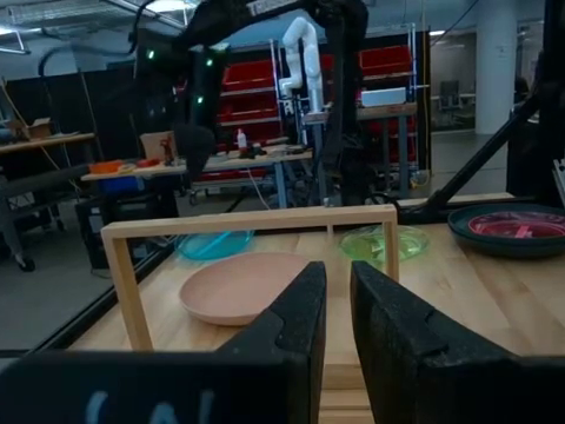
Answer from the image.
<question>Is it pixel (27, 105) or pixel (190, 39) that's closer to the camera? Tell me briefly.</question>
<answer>Looking at pixel (27, 105) and pixel (190, 39), what sits nearer the lens is pixel (190, 39).</answer>
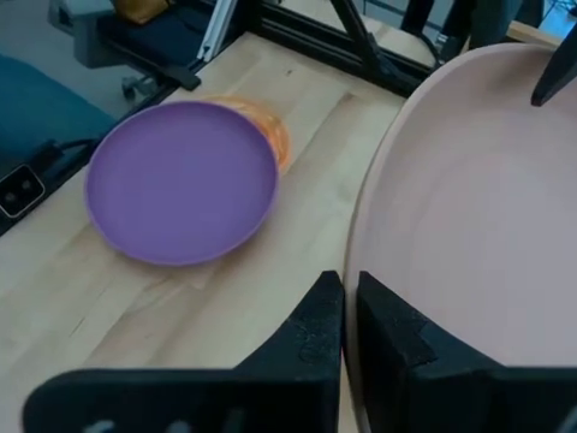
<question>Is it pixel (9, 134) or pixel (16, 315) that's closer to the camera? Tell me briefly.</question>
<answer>Looking at pixel (9, 134) and pixel (16, 315), what sits nearer the lens is pixel (16, 315).</answer>
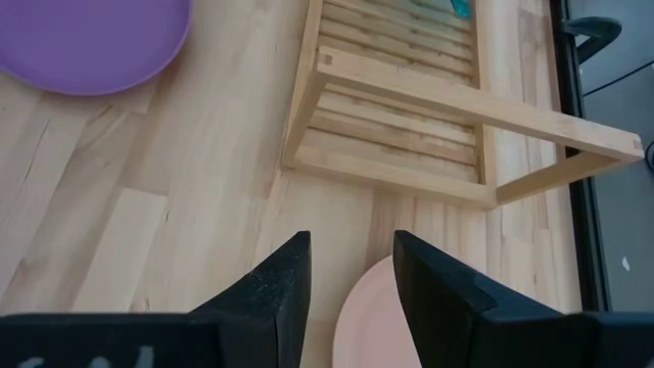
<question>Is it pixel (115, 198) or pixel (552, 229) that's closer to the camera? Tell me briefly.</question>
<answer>Looking at pixel (115, 198) and pixel (552, 229), what sits nearer the lens is pixel (115, 198).</answer>
